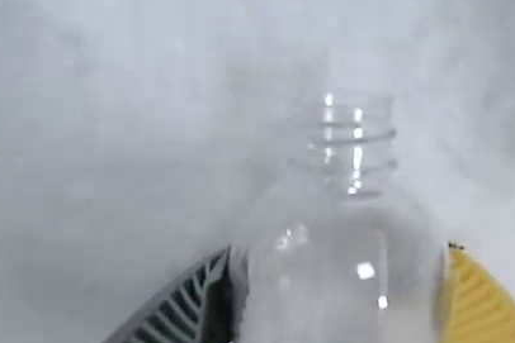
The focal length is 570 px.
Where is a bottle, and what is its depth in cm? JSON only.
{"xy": [339, 255], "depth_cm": 12.1}
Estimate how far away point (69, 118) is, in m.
0.128
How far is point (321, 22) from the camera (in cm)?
11.9
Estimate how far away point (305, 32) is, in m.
0.120
